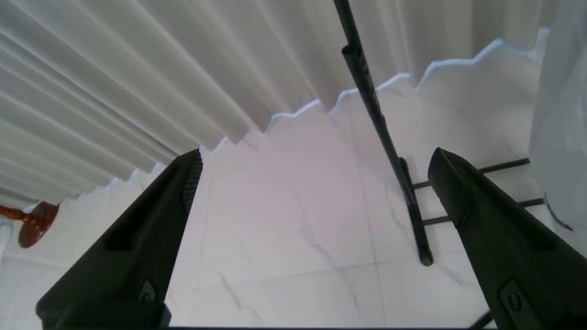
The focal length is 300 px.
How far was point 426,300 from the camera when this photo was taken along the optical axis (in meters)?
0.904

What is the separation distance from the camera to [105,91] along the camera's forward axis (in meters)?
1.299

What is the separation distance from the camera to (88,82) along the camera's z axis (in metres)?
1.253

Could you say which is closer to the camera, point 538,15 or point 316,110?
point 538,15

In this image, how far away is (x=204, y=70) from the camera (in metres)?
1.229

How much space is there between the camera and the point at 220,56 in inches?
47.96

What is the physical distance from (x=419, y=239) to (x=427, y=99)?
0.605 meters

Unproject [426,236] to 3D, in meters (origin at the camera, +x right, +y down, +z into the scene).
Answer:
(0.452, 0.240, 0.994)

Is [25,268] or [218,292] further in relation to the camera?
[25,268]

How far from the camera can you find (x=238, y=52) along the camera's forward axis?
121.3cm

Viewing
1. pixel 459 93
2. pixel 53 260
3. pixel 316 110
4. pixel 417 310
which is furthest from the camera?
pixel 53 260

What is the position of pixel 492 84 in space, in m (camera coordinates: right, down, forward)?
(0.780, -0.315, 1.146)

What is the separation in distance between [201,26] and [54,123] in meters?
0.929

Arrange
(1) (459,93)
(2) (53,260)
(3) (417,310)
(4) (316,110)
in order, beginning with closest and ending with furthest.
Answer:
(3) (417,310)
(1) (459,93)
(4) (316,110)
(2) (53,260)

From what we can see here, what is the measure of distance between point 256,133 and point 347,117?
0.495 metres

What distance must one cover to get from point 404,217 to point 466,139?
372mm

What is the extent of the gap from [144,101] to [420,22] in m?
1.211

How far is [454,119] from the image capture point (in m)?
1.148

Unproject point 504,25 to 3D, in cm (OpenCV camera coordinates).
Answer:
(81.8, -54.2, 113.4)

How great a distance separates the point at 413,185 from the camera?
3.559ft

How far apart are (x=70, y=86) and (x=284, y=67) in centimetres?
92.6

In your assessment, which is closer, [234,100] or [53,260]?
[234,100]

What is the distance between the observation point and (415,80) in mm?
1283
